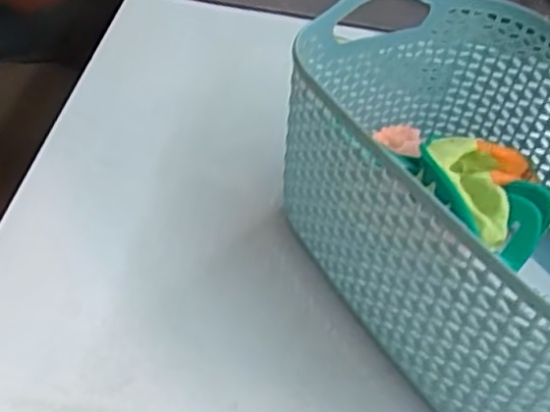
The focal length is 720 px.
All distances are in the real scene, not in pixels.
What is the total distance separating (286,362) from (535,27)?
166 millimetres

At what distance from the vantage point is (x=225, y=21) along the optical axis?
16.89 inches

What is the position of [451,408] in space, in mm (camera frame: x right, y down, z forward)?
(56, 64, 234)

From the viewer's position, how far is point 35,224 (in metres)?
0.288

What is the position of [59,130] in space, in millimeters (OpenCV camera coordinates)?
(-100, -35, 329)

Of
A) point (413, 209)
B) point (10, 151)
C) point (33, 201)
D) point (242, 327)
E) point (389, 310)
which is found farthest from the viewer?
point (10, 151)

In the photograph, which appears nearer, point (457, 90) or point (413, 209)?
point (413, 209)

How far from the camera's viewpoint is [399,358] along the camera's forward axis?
9.85 inches

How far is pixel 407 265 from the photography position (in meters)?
0.226

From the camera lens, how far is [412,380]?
25.0 cm

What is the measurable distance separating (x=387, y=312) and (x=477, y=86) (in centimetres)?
12.6

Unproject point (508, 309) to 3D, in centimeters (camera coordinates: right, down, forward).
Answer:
(6.1, 2.7, 19.4)

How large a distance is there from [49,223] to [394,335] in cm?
14.4

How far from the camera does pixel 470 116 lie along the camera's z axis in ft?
1.079

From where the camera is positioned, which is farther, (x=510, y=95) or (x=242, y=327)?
(x=510, y=95)

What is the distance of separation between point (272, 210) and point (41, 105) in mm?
415

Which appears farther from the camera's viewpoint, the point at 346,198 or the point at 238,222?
the point at 238,222

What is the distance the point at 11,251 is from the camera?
0.275 m

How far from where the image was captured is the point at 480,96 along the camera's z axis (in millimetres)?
321

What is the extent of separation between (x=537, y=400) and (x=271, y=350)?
3.70 inches

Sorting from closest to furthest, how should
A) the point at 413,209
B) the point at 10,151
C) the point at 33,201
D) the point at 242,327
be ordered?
the point at 413,209
the point at 242,327
the point at 33,201
the point at 10,151

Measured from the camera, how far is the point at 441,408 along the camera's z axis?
23.9cm

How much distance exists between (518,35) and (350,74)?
0.231 feet
